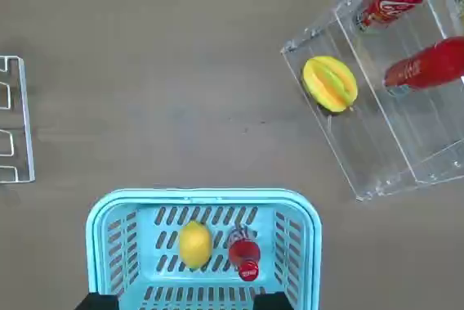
By true physical size, the smaller of the blue basket at 177,308 and the plain round yellow fruit at 195,245 is the plain round yellow fruit.
To reach the red drink bottle at 440,63, the blue basket at 177,308 would have to move horizontally in the image, toward the right.
Taking the red drink bottle at 440,63 as reference, the plain round yellow fruit at 195,245 appears on the left side in the photo.
The red drink bottle at 440,63 is the target; the vertical direction the plain round yellow fruit at 195,245 needs to travel in the image is up.
The plain round yellow fruit at 195,245 is the target; the vertical direction the blue basket at 177,308 needs to travel in the image is up.
versus the plain round yellow fruit at 195,245, the red drink bottle at 440,63 in camera depth: closer
